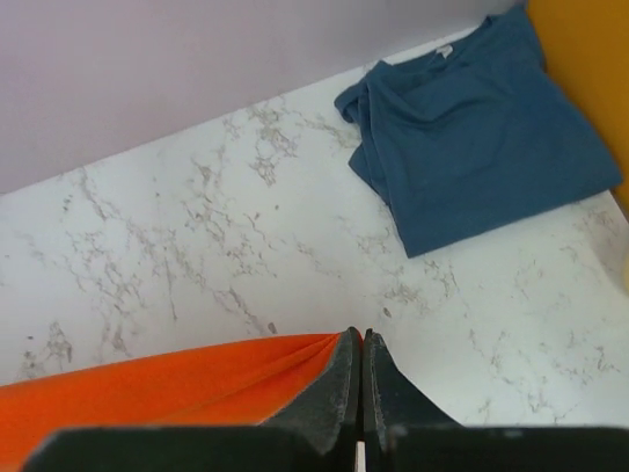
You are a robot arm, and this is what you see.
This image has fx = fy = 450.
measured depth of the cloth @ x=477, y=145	20.6 inches
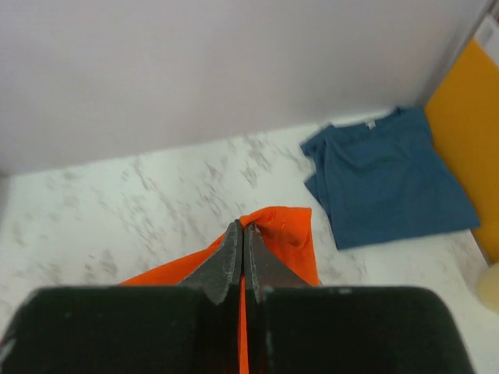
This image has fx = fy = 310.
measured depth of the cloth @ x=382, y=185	22.4 inches
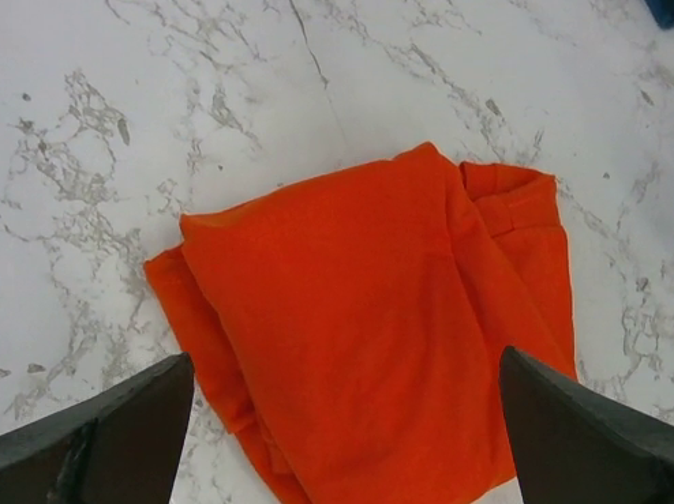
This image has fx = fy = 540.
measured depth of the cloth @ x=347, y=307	11.5 inches
